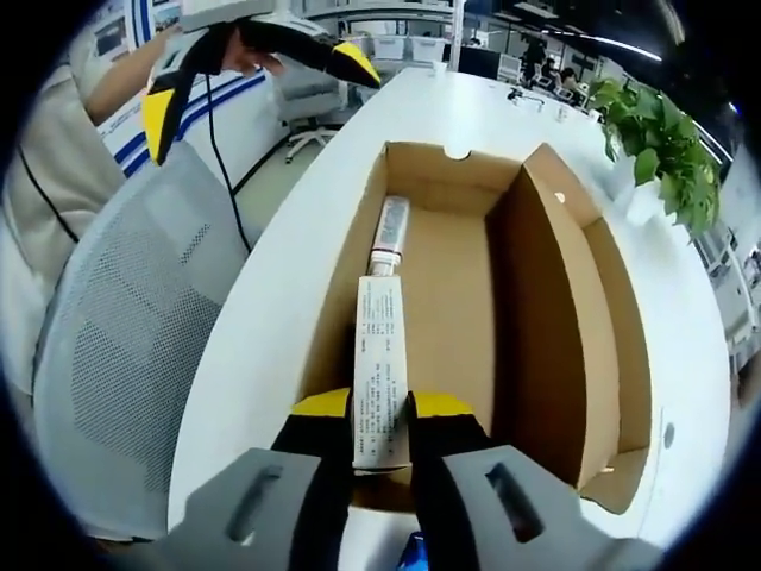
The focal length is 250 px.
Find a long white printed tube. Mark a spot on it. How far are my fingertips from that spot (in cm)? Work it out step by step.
Where the fingertips would meet: pixel (402, 383), depth ≈ 12.8 cm
Long white printed tube: pixel (381, 345), depth ≈ 13.3 cm
Ahead = object depth - fingertip depth = 13.3 - 12.8 = 0.5 cm
Right of the fingertips ≈ -1.2 cm
Down from the fingertips ≈ -2.0 cm
Straight-line distance = sqrt(ahead^2 + right^2 + down^2) = sqrt(0.5^2 + (-1.2)^2 + (-2.0)^2) = 2.4 cm
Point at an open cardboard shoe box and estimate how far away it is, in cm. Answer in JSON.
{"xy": [571, 333], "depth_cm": 12.4}
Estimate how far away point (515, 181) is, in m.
0.23
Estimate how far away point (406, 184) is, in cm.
26.6
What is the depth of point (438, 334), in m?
0.21
